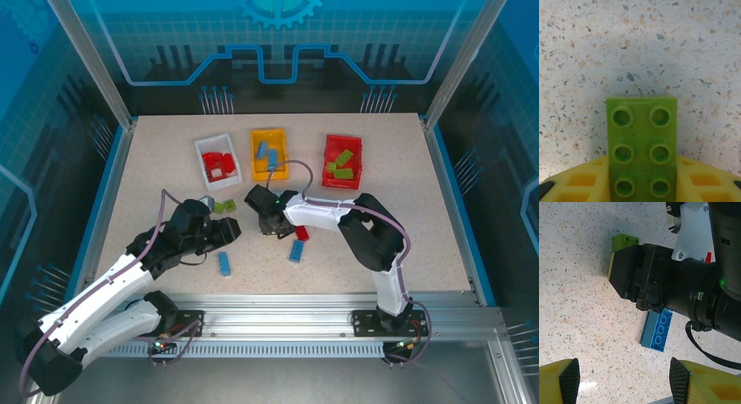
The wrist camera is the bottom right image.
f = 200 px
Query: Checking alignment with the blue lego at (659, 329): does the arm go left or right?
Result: right
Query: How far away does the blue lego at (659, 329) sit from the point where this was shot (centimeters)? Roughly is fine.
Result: 31
